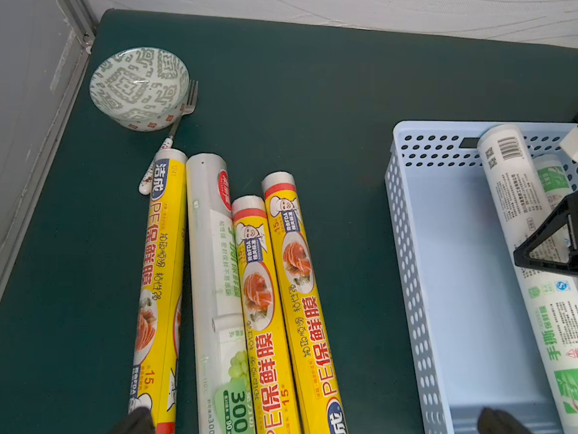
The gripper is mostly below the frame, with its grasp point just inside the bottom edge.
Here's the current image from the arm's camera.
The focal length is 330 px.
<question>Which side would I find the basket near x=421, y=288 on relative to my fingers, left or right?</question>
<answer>right</answer>
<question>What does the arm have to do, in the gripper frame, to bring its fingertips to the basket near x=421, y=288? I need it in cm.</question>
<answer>9.2 to the right, 8.8 down, 19.4 forward</answer>
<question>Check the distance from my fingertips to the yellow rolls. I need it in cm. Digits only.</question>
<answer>23.3</answer>
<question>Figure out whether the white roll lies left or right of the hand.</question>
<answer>right</answer>
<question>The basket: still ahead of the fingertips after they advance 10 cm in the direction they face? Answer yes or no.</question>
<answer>Yes</answer>
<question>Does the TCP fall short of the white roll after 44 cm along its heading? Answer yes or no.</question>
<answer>No</answer>
